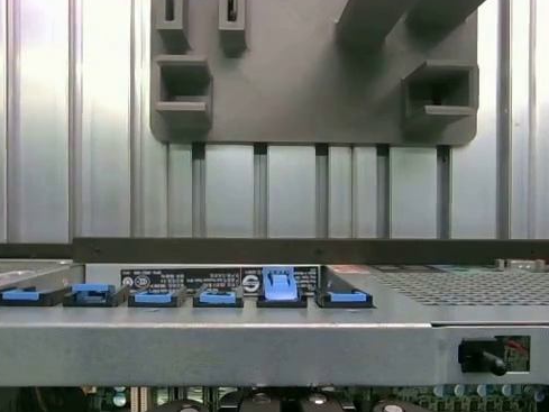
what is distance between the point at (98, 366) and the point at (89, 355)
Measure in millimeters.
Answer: 4 mm
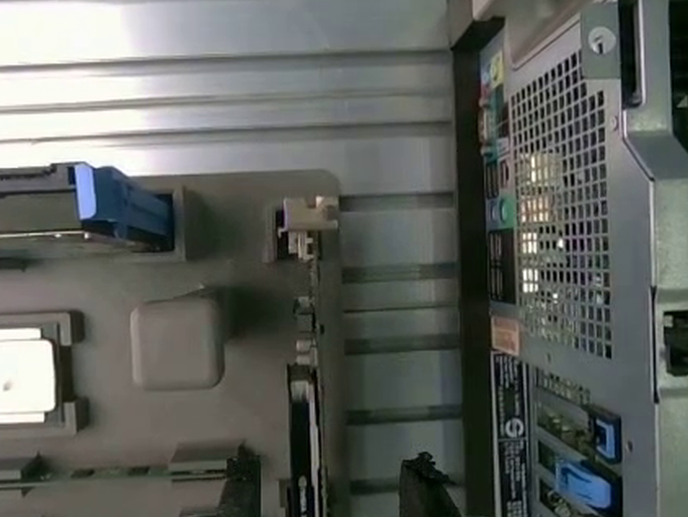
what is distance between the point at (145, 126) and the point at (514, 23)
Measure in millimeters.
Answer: 196 mm
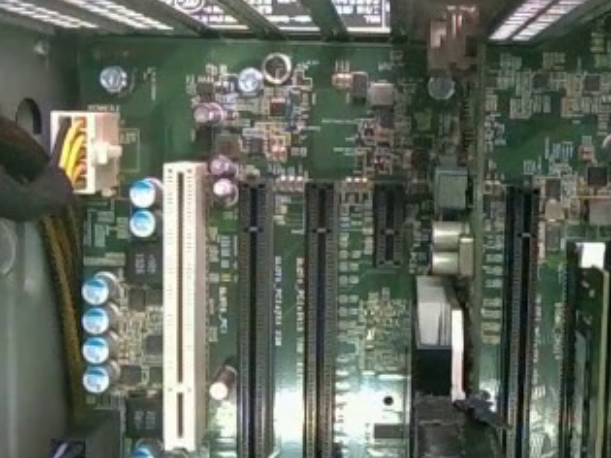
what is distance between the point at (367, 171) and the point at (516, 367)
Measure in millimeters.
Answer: 77 mm
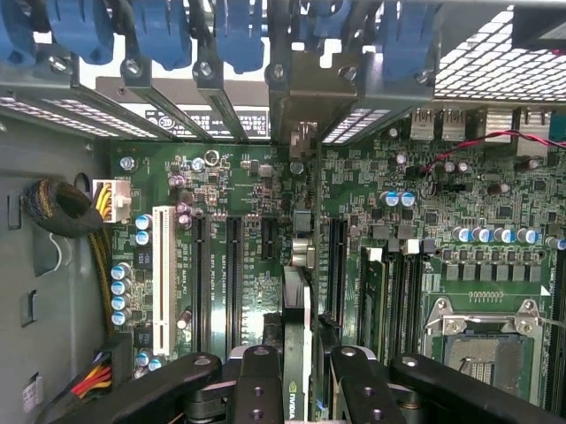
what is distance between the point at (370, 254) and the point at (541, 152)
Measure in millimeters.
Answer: 104 mm
